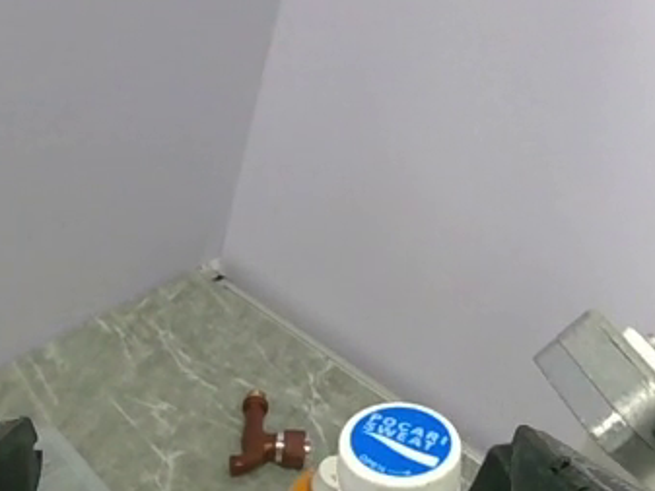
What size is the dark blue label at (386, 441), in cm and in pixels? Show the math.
True size ≈ 2.4 cm
Endpoints: (350, 441), (451, 441)
Size in pixels = 451 - 350 = 101 px
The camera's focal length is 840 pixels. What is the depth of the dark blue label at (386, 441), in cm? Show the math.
Distance from the camera = focal length · true size / size in pixels = 840 · 2.4 / 101 = 20.0 cm
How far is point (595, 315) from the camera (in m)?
0.239
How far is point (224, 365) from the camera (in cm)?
93.6
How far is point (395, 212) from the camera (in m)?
0.922
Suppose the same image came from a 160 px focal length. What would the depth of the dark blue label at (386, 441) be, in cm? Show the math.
Distance from the camera = focal length · true size / size in pixels = 160 · 2.4 / 101 = 3.8 cm
